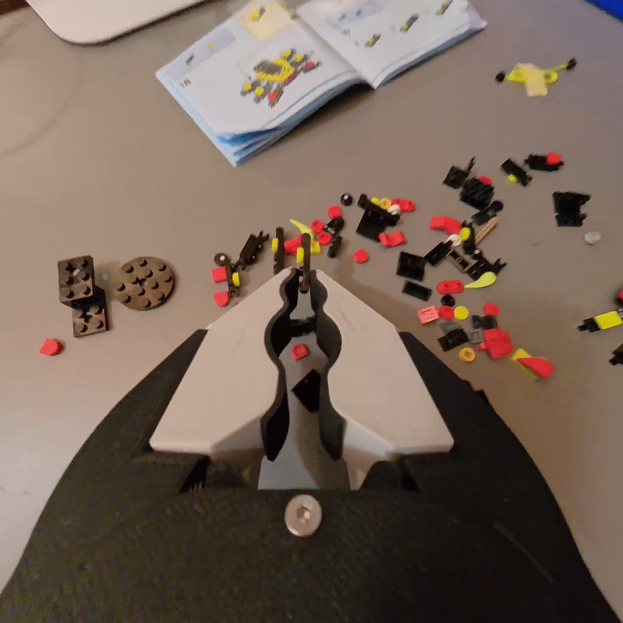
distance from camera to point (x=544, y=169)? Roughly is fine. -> 22 cm
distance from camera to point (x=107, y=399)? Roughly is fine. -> 16 cm
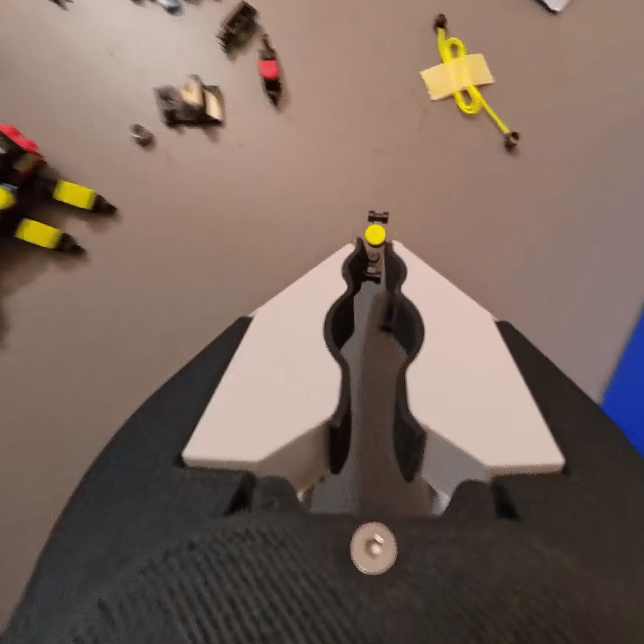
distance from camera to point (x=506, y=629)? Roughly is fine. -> 4 cm
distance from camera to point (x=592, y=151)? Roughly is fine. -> 17 cm
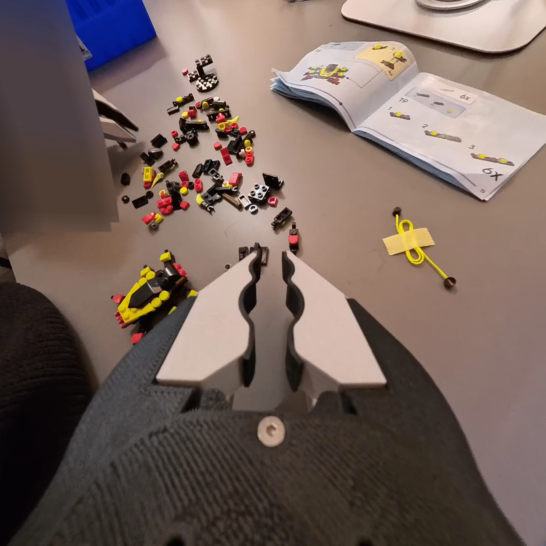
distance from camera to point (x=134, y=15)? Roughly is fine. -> 36 cm
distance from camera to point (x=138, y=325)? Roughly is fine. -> 20 cm
